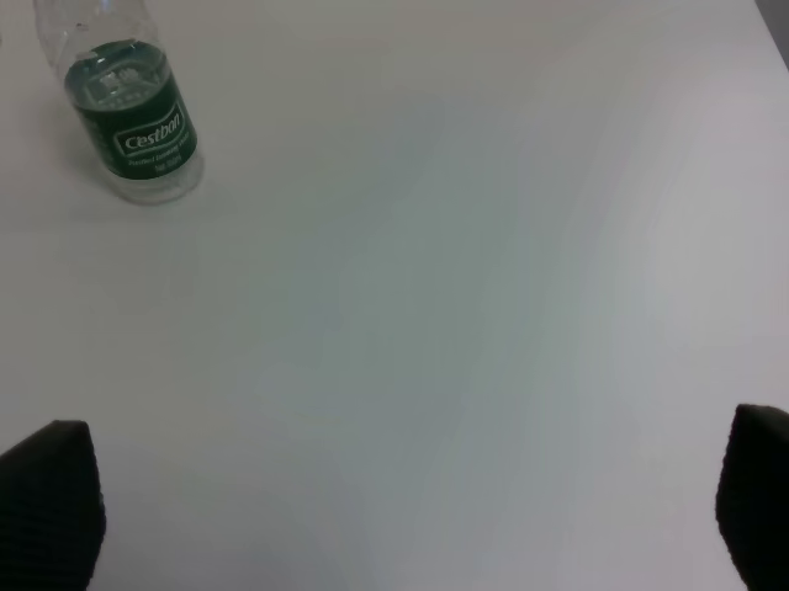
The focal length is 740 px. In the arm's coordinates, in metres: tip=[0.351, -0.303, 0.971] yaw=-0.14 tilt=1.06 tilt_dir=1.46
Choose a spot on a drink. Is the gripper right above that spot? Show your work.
Drink: at (130, 117)
Spot straight below the gripper: below the image
Offset right in the image ≈ -0.140 m
Offset up in the image ≈ 0.258 m
Image right, in the arm's axes = (cos(yaw), sin(yaw)) = (cos(-0.14), sin(-0.14)) = (0.990, -0.140)
Image up, in the arm's axes = (-sin(yaw), cos(yaw)) = (0.140, 0.990)
Move = offset right × image right + offset up × image up = -0.140 × (0.990, -0.140) + 0.258 × (0.140, 0.990) = (-0.102, 0.275) m
Target = tip + move = (0.351, -0.303) + (-0.102, 0.275) = (0.249, -0.028) m
Length of the move = √((-0.102)² + 0.275²) = 0.293 m
Lined up (within 0.02 m)? 0.293 ≥ 0.02, so no
